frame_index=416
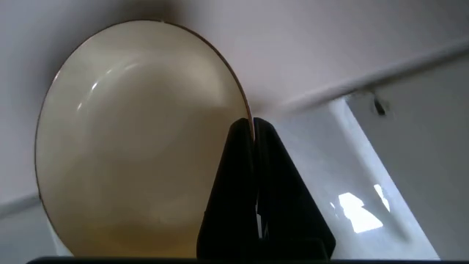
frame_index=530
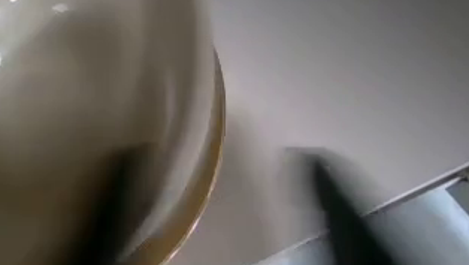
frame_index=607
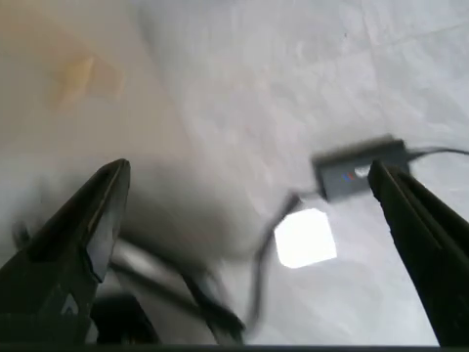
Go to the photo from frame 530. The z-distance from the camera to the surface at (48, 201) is 0.16 m.
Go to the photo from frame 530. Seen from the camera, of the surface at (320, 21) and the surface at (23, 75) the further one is the surface at (320, 21).
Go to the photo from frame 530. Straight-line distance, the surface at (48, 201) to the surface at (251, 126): 0.09 m.
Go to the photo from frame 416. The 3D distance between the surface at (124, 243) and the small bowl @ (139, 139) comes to 0.07 m.
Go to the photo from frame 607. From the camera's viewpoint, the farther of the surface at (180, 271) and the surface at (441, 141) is the surface at (441, 141).
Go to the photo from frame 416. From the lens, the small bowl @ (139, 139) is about 0.17 m away.
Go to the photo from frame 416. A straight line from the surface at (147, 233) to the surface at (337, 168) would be 0.48 m long.
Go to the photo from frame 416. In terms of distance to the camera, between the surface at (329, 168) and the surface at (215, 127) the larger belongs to the surface at (329, 168).
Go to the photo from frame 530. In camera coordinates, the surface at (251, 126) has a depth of 0.20 m.
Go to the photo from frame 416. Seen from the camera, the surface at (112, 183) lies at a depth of 0.17 m.
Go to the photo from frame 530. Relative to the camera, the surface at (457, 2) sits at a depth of 0.19 m.
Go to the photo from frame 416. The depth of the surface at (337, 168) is 0.54 m.
